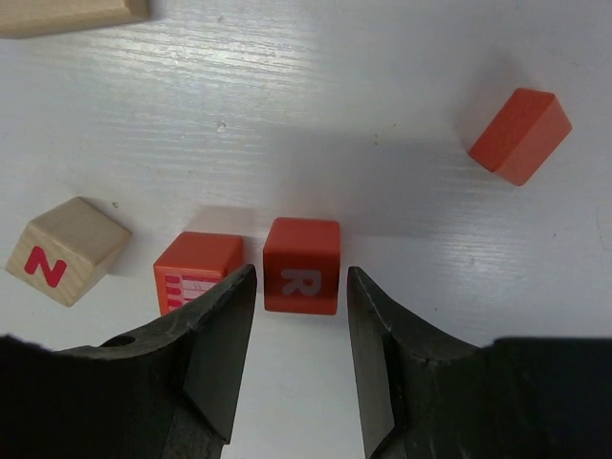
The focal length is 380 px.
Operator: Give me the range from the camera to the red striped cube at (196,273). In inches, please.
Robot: roughly 5.8in
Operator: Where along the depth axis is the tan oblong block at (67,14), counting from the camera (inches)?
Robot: roughly 5.0in
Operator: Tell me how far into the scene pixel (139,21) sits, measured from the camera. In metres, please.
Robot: roughly 0.138m
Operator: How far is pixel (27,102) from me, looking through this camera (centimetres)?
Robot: roughly 15.4cm
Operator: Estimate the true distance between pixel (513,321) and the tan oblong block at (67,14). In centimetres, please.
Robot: roughly 22.5cm
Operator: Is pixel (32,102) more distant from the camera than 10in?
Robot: nope
